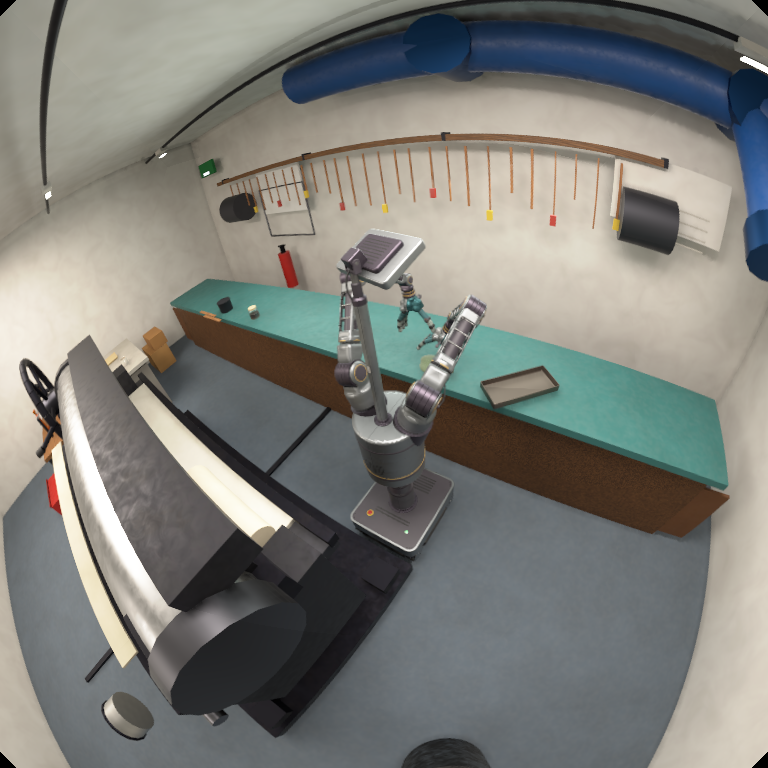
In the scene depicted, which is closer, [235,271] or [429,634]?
[429,634]

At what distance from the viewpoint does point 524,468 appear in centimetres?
217.8

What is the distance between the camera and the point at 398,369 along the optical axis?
228.3cm

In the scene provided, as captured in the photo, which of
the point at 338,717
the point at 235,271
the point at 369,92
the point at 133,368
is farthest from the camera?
the point at 235,271

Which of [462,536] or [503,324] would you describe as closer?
[462,536]

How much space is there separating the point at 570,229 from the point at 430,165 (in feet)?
4.43

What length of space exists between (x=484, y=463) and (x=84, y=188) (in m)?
6.54

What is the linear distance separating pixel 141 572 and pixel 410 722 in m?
1.84

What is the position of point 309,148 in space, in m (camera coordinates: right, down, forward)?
(-0.892, -2.819, 3.047)

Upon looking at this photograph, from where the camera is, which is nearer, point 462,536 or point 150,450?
point 150,450

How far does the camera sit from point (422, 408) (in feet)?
4.28

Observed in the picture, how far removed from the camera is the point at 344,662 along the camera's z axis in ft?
4.92

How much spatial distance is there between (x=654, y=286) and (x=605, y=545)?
2.22 meters

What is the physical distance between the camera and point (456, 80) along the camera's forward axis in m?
1.68

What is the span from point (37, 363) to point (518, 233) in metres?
6.78

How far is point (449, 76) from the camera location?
1.55m

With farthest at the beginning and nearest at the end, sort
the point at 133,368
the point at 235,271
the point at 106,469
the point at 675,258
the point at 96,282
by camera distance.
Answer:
the point at 235,271 → the point at 96,282 → the point at 133,368 → the point at 675,258 → the point at 106,469

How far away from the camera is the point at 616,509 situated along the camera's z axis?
184.6 cm

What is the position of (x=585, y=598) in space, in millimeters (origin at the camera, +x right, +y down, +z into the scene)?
(1414, 1505, 1580)

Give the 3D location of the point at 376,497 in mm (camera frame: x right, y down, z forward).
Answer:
(-54, 816, 2209)

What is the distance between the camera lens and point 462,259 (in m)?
3.08

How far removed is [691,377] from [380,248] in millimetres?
3382

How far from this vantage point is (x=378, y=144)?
242.6 cm
